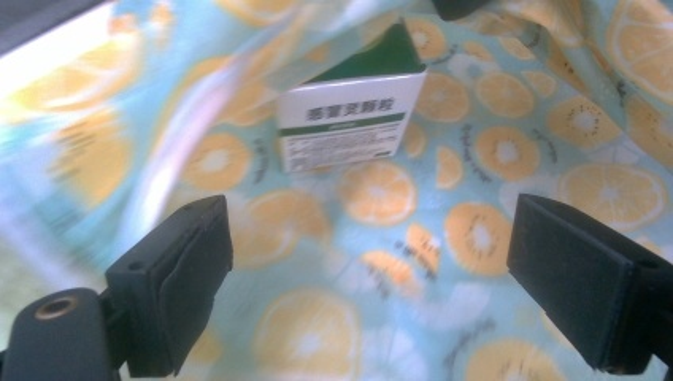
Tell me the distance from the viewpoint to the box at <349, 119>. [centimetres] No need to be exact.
19 centimetres.
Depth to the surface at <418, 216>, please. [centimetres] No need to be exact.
21 centimetres.
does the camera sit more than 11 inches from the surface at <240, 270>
No.
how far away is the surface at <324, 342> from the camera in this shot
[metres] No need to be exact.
0.18 metres.
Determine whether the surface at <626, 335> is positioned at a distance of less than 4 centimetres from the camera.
No.
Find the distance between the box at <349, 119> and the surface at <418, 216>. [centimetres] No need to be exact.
7 centimetres.
